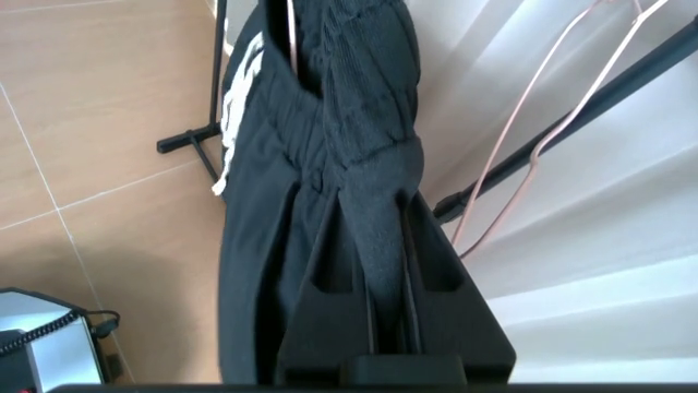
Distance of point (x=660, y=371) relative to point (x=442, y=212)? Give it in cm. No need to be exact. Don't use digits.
Fifty-one centimetres.

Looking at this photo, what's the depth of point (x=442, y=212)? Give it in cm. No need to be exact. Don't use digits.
Fifty-two centimetres.

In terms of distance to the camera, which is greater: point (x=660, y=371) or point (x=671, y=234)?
Point (x=660, y=371).

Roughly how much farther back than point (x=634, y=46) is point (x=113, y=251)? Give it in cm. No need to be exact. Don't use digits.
Sixty-three centimetres.

